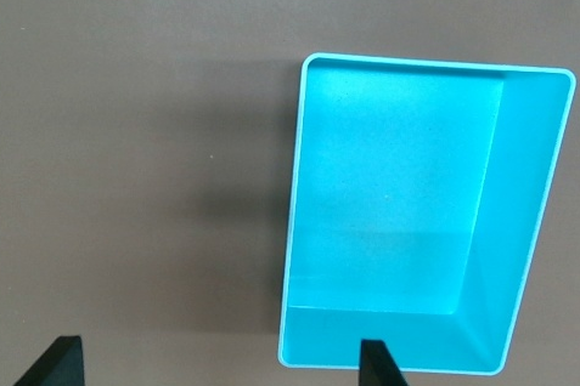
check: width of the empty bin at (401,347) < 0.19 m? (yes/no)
no
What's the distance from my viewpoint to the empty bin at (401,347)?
52.4 cm
